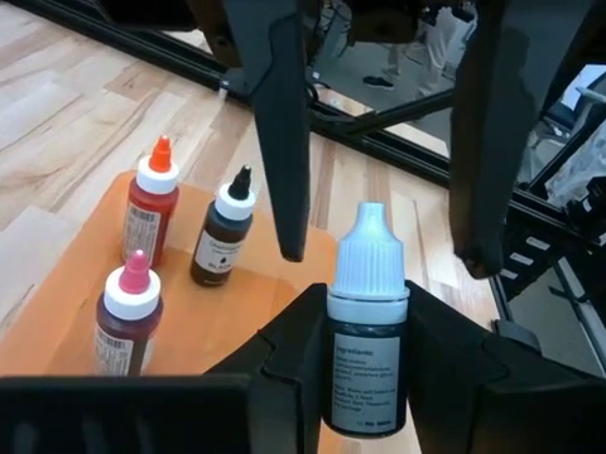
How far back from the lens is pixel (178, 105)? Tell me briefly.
Close to 55.3cm.
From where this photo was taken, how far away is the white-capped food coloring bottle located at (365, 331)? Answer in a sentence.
Its depth is about 8.4cm.
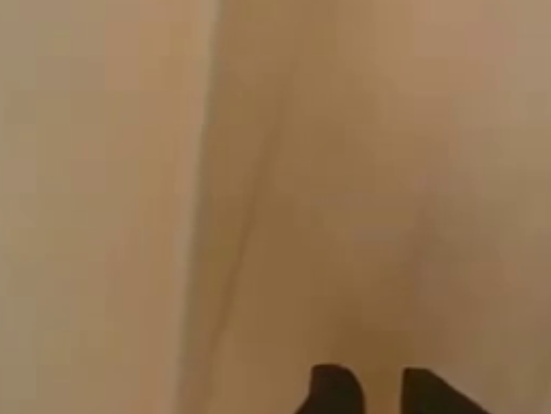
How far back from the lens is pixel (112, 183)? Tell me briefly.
Close to 11.4cm.
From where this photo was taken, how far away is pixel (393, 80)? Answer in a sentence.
Its depth is about 10.6cm.
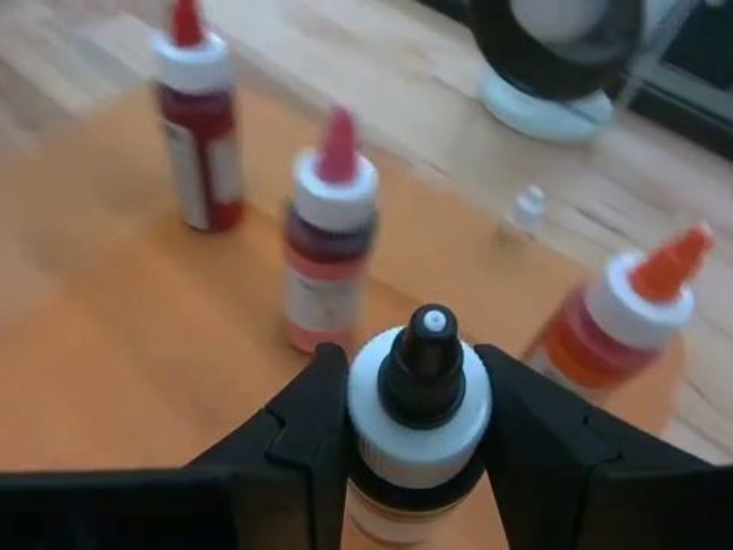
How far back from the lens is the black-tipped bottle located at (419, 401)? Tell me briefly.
Close to 8.0cm.
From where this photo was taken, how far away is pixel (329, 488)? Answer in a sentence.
Its depth is about 7.2cm.
